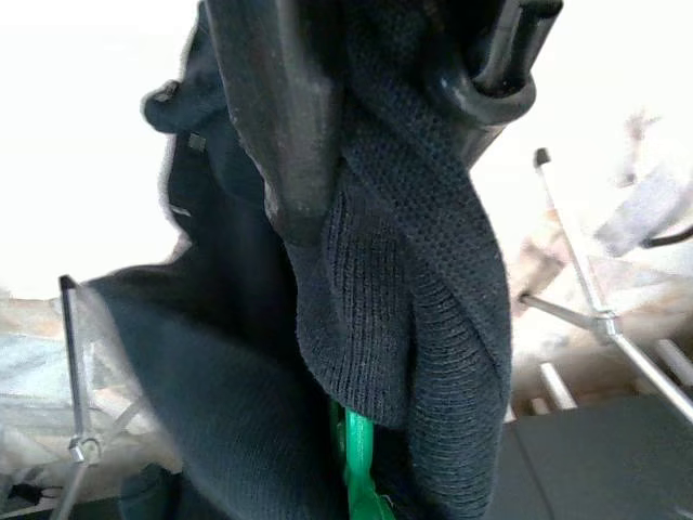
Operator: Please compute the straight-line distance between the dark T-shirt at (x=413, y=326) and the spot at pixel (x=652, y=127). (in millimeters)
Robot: 1075 mm
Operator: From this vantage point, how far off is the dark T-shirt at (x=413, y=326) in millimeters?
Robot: 70 mm
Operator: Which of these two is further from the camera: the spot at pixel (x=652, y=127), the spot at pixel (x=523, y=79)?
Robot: the spot at pixel (x=652, y=127)
